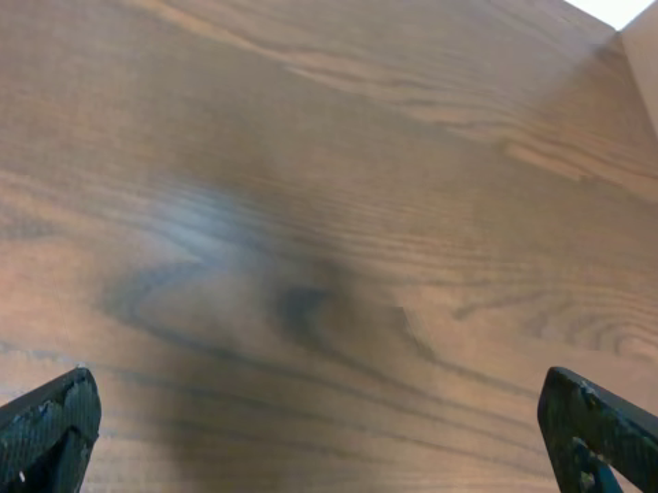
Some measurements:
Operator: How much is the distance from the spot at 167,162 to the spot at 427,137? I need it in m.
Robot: 0.220 m
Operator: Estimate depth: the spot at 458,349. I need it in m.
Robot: 0.308 m
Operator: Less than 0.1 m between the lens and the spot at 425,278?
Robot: nope
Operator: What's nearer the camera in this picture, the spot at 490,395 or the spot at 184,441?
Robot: the spot at 184,441
